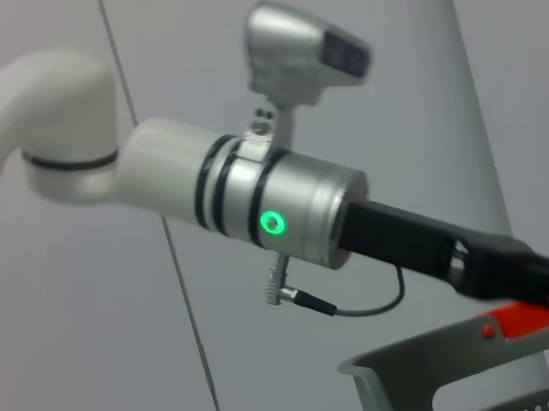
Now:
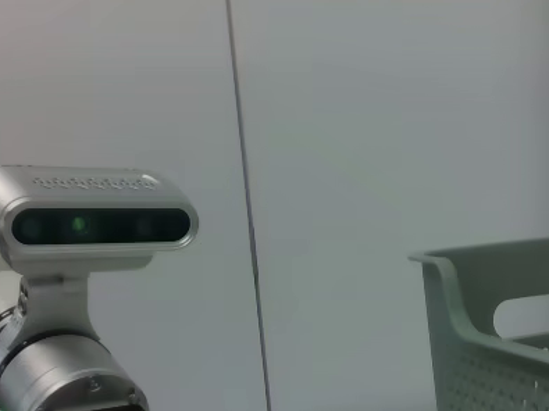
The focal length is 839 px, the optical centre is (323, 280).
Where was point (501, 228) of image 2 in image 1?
[440, 298]
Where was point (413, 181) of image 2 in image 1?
[348, 270]
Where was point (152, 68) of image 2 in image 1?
[77, 212]
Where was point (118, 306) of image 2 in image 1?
out of view
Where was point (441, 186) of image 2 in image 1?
[375, 270]
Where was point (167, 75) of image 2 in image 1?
[93, 216]
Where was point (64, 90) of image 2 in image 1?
out of view
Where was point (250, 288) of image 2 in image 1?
[208, 402]
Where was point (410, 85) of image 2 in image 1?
hidden
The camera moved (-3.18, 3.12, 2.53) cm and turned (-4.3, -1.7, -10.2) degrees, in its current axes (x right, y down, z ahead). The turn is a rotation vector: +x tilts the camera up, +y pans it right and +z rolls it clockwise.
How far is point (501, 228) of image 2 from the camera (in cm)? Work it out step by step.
Same point in image 1: (440, 298)
Lens distortion: small
Corrected for the turn = (440, 298) rotated by (4.3, 1.7, 10.2) degrees = (466, 258)
Disparity in x = 466 − 501 = -35 px
Pixels from centre = 466 − 323 = 143 px
Depth = (focal length × move right − pixels from centre × move ahead) ÷ disparity = (839 × (-3.18) − 143 × 2.53) ÷ (-35) = (-2668.02 − 361.79) ÷ (-35) = -3029.81 ÷ (-35) = 86.6 cm
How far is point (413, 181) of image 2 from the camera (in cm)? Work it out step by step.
Same point in image 1: (348, 270)
Lens distortion: small
Corrected for the turn = (348, 270) rotated by (4.3, 1.7, 10.2) degrees = (380, 214)
Disparity in x = 380 − 413 = -33 px
Pixels from centre = 380 − 323 = 57 px
Depth = (focal length × move right − pixels from centre × move ahead) ÷ disparity = (839 × (-3.18) − 57 × 2.53) ÷ (-33) = (-2668.02 − 144.21) ÷ (-33) = -2812.23 ÷ (-33) = 85.2 cm
